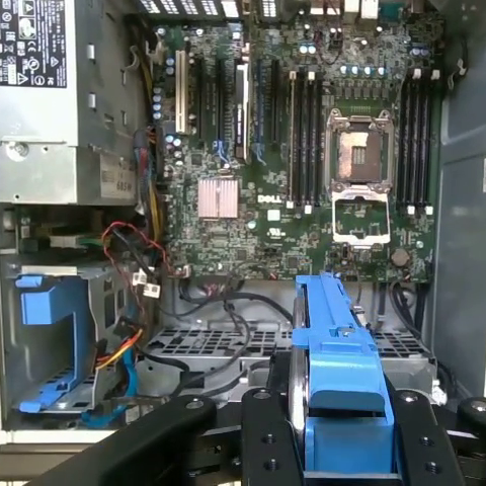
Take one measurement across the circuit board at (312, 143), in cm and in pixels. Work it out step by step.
True span ≈ 31.3 cm
Edge pixels: (160, 139), (437, 148)
Span in pixels = √((437 - 160)² + (148 - 139)²) = 277 px
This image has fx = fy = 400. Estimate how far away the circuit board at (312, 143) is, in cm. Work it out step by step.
Depth = focal length · true span / span in pixels = 400 · 31.3 / 277 = 45.2 cm
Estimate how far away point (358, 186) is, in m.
0.448
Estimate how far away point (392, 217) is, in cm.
45.9
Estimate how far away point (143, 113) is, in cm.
42.7
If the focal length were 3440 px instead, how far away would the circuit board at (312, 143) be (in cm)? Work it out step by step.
Depth = focal length · true span / span in pixels = 3440 · 31.3 / 277 = 388.7 cm
